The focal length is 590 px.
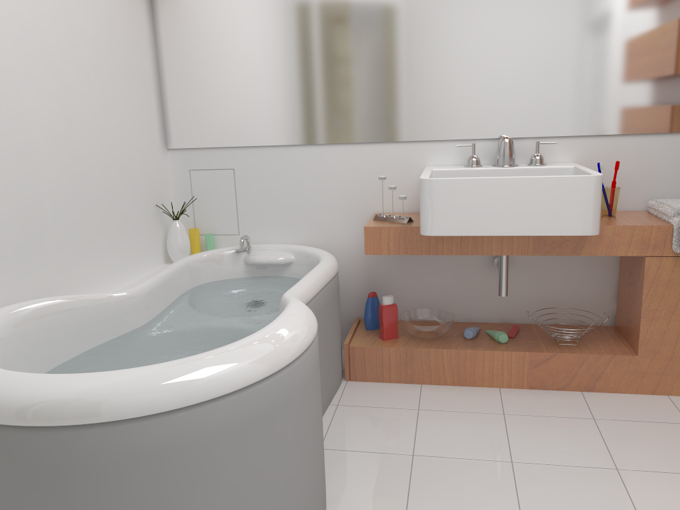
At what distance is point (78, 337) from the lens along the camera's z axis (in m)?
1.95

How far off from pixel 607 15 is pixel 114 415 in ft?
7.88

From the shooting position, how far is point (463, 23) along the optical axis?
2.55 metres

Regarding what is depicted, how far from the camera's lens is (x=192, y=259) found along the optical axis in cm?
269

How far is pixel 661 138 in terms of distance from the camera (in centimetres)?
252

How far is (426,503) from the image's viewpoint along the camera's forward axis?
1799mm

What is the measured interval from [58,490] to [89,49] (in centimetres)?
174

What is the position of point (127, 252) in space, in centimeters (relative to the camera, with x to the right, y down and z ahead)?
(-93, -1, 259)

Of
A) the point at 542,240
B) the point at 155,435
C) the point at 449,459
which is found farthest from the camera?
the point at 542,240

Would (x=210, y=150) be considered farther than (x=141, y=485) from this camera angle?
Yes

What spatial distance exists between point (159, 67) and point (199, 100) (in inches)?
9.9

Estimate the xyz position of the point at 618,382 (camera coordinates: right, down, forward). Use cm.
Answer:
(115, 53, 243)

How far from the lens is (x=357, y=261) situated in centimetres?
289

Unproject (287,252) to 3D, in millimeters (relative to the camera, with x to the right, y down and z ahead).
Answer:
(-249, -11, 2815)

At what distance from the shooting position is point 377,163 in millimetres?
2766

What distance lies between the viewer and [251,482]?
1.36 meters

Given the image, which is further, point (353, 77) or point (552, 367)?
point (353, 77)

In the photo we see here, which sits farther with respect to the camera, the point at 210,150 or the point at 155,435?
the point at 210,150

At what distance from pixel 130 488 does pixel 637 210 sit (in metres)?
2.32

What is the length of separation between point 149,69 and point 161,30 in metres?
0.21

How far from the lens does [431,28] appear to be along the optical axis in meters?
2.58

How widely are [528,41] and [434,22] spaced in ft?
1.34

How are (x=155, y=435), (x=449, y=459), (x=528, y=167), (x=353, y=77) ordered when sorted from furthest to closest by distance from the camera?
(x=353, y=77), (x=528, y=167), (x=449, y=459), (x=155, y=435)
